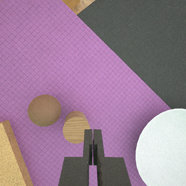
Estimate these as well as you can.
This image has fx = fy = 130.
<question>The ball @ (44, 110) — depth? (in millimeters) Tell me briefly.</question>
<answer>The ball @ (44, 110) is at a depth of 200 mm.</answer>
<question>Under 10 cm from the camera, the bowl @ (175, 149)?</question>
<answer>no</answer>
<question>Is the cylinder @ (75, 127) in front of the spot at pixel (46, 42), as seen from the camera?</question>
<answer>yes</answer>
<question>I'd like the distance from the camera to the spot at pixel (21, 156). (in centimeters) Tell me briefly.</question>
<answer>From where the picture was taken, the spot at pixel (21, 156) is about 24.7 cm away.</answer>
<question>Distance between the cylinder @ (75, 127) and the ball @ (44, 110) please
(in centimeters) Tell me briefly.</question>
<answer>The straight-line distance between the cylinder @ (75, 127) and the ball @ (44, 110) is 5.6 cm.</answer>
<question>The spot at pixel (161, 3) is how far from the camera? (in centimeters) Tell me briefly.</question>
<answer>The spot at pixel (161, 3) lies at roughly 28.6 cm from the camera.</answer>
